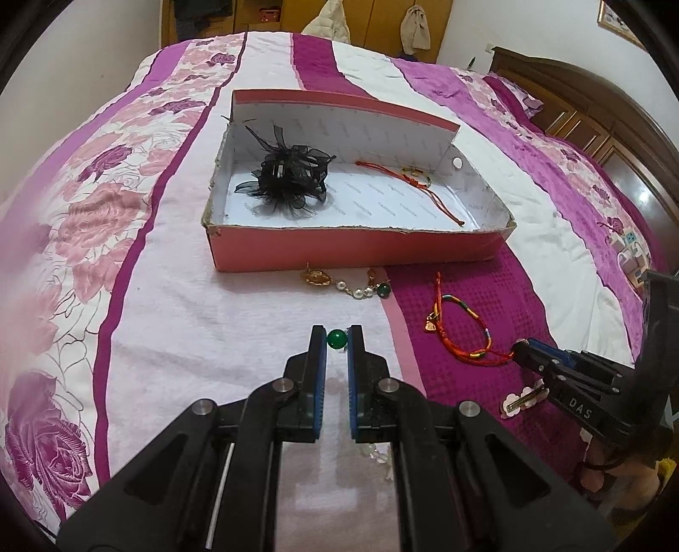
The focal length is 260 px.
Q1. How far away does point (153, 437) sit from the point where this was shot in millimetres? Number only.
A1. 98

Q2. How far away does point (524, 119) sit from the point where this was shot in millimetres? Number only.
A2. 952

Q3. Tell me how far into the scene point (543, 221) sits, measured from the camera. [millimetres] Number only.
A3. 316

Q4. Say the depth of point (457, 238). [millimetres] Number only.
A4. 188

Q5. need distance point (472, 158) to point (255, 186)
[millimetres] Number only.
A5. 386

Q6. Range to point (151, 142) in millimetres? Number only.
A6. 257

